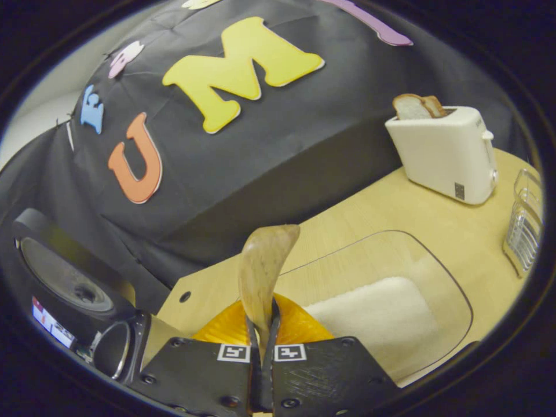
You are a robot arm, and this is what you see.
Pixel [185, 151] vs pixel [193, 343]: how much deeper into the scene is the first, in cm? Leave out the unit.
43.7

how far away is pixel [223, 318] from the camera in this shot
Measure in cm. Leave out the unit.
9.4

From the camera, how far is pixel [375, 190], in cm? Leave out the unit.
45.1

Work out how far pixel [232, 350] is from pixel [348, 198]. Measure in cm. Leave out the unit.
49.6

